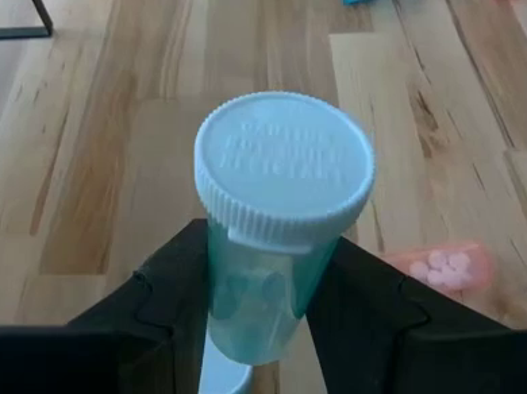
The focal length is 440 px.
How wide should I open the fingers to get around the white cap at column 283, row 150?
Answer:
It measures about 26 mm.
